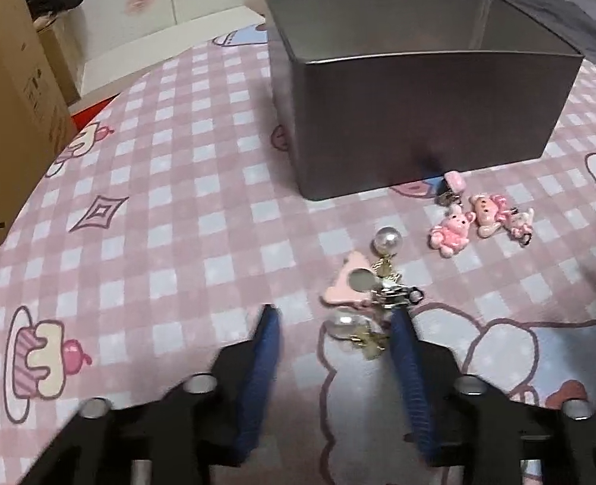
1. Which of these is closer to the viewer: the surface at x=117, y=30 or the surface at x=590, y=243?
the surface at x=590, y=243
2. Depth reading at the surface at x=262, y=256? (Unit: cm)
approximately 14.4 cm
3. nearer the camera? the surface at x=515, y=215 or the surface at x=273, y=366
the surface at x=273, y=366
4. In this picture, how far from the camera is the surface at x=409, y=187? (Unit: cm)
approximately 16.1 cm
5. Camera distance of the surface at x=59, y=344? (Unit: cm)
approximately 12.4 cm
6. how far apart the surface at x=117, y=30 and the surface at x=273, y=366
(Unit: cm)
approximately 133.2 cm
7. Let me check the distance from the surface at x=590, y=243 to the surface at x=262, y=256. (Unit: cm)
approximately 15.2 cm
